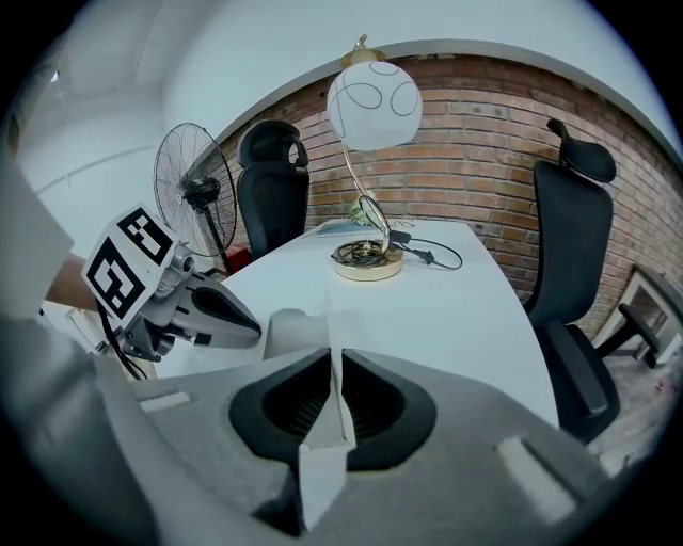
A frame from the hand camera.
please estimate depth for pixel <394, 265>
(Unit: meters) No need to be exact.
0.29 meters.
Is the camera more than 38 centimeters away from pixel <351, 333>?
No.
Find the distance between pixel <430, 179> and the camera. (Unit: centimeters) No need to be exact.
56 centimeters.
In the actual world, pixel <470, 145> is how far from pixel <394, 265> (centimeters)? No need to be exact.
62 centimeters.
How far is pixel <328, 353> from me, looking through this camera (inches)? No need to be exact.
4 inches.
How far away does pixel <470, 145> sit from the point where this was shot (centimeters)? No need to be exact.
42 centimeters.
